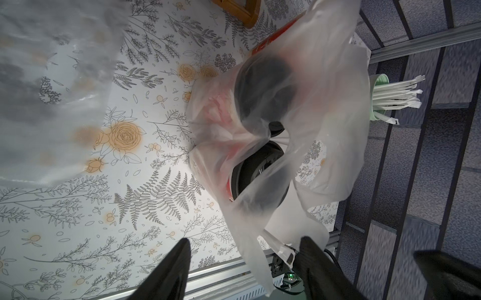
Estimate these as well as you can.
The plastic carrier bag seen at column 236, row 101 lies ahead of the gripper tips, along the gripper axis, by 11 centimetres.
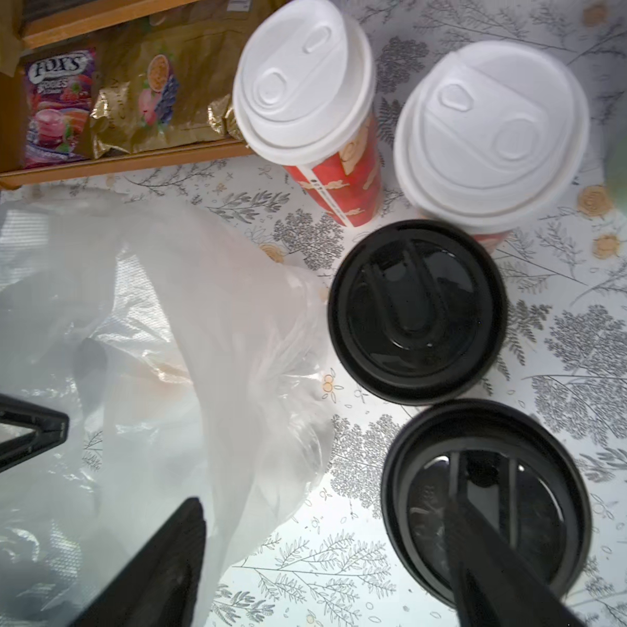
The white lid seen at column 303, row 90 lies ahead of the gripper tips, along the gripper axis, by 17 centimetres.
